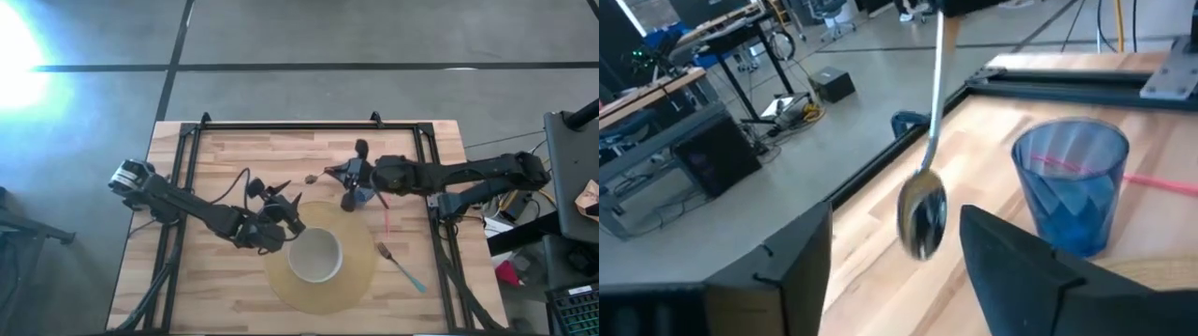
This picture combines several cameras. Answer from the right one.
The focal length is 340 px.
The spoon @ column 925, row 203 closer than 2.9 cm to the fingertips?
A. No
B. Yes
A
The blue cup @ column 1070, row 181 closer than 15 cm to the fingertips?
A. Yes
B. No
B
